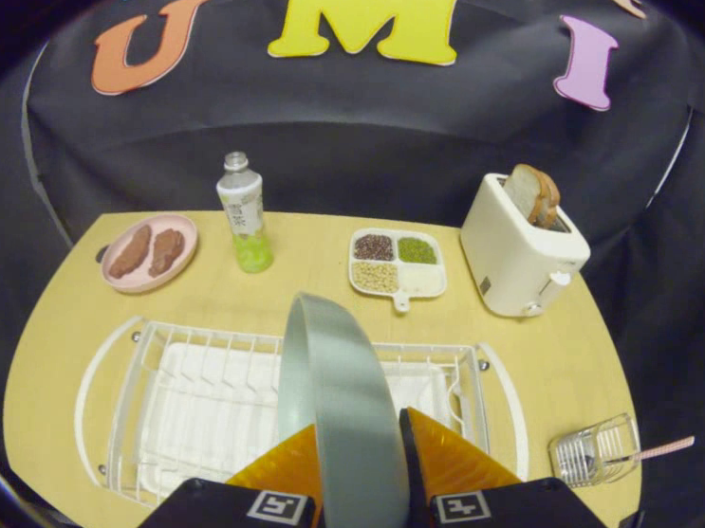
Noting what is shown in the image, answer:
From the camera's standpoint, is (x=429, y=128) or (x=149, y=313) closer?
(x=149, y=313)

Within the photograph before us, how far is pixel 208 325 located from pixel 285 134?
0.448 metres

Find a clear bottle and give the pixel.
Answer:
(244, 212)

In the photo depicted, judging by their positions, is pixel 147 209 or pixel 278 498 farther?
pixel 147 209

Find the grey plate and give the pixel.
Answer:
(341, 401)

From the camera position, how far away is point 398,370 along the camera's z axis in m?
0.360

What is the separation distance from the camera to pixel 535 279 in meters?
0.382

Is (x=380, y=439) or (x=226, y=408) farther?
(x=226, y=408)

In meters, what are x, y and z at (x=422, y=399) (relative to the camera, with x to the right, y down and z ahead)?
(0.084, 0.189, 0.332)

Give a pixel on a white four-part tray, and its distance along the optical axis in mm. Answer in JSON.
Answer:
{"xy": [397, 264], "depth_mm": 531}

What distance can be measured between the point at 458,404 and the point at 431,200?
1.714 feet

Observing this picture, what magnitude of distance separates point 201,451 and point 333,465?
305 millimetres

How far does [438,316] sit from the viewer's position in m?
0.457

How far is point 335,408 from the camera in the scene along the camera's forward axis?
0.284 ft

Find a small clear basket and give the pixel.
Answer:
(595, 451)

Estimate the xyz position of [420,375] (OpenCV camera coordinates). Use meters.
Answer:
(0.086, 0.162, 0.358)

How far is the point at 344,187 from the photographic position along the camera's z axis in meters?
0.671

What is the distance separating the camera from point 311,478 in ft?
0.239

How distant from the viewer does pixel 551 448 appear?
0.866ft

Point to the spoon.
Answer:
[659, 449]

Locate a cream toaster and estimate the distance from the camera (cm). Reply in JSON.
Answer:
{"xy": [521, 249], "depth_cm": 37.1}

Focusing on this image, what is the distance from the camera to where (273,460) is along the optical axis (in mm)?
83

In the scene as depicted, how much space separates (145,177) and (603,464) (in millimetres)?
1038
